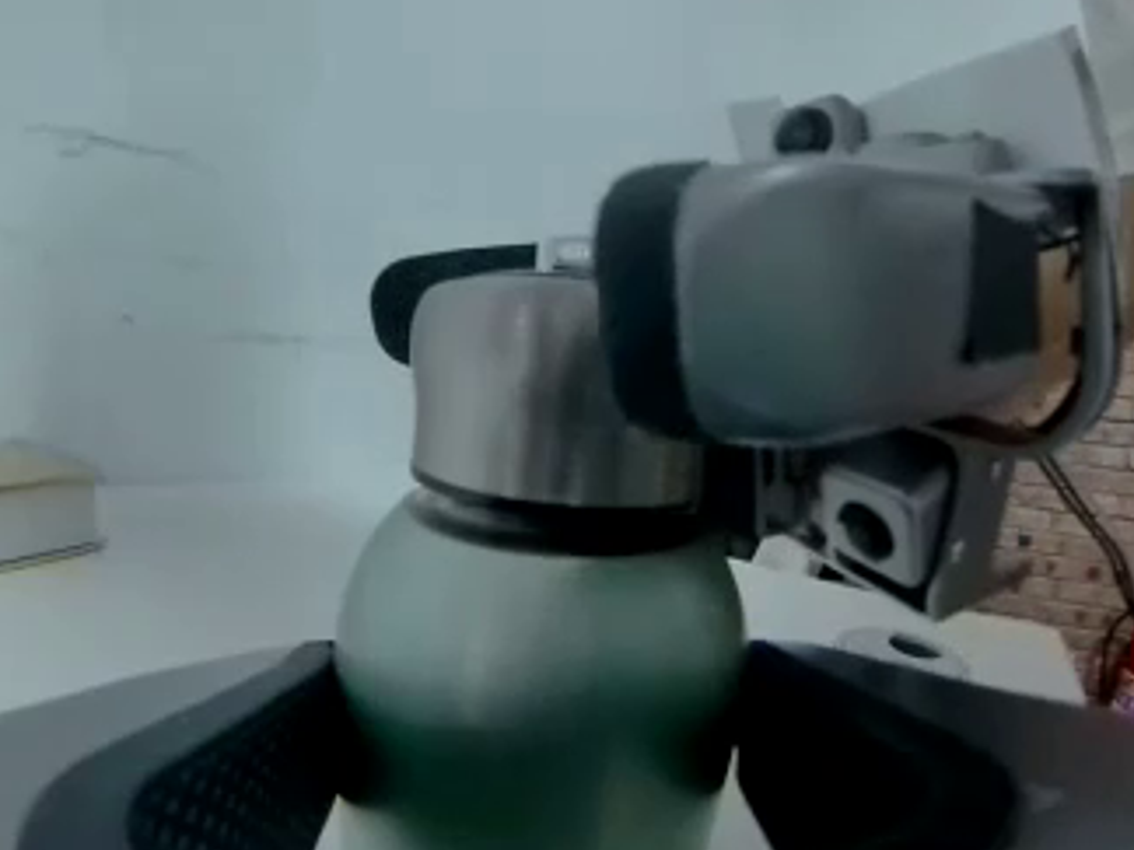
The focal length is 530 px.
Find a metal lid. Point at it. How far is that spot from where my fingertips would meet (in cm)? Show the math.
Where the fingertips would meet: at (578, 630), depth ≈ 11.0 cm
Metal lid: at (523, 418), depth ≈ 8.5 cm
Ahead = object depth - fingertip depth = 8.5 - 11.0 = -2.5 cm
Right of the fingertips ≈ -1.1 cm
Down from the fingertips ≈ -4.9 cm
Straight-line distance = √(ahead² + right² + down²) = √((-2.5)² + (-1.1)² + (-4.9)²) = 5.6 cm
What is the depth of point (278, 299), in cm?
48.0
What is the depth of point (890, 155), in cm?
11.4
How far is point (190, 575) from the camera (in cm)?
25.6
